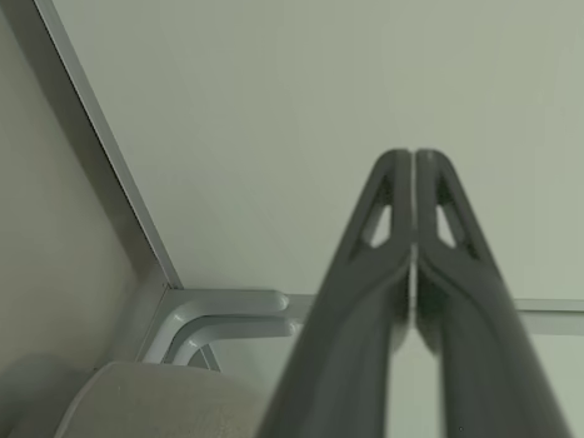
Find the real distance, not the image one, between the point at (513, 80) and the point at (186, 381). I need it in cm. Number only.

48.0

Compute the depth of the point at (185, 93) in camera coordinates. I need it in cm. Number only.

70.0

What distance separates the point at (96, 424) from the camera? I need it in cm. Number only.

67.8

From where this photo was taken, how far away is the point at (46, 86)? I need it in cm. Number only.

78.6

